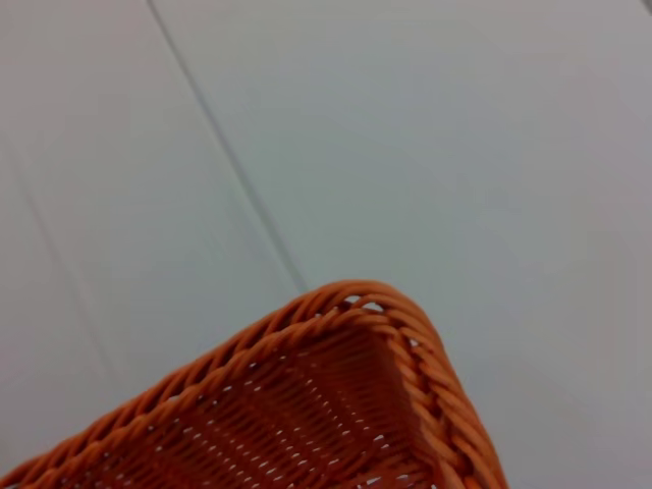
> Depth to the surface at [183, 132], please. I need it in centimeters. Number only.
50.5
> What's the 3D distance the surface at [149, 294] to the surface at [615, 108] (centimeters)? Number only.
36.6
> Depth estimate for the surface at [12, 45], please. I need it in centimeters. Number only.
53.7
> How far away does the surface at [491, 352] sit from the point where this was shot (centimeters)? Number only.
41.3
